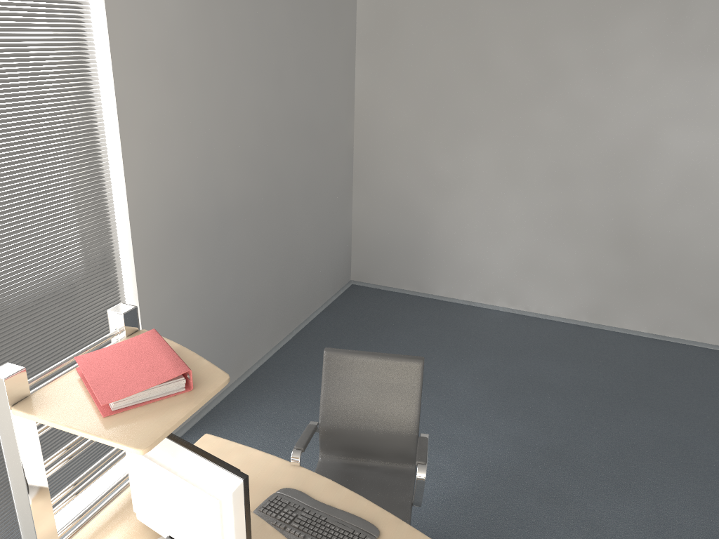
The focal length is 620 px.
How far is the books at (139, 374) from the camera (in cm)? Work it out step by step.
Edge pixels: (86, 389), (179, 356)
Physical span ≈ 30.0 cm
Span in the image = √((179 - 86)² + (389 - 356)²) = 99 px
Distance from the camera = focal length × physical span / span in the image = 620 × 30.0 / 99 = 187.9 cm
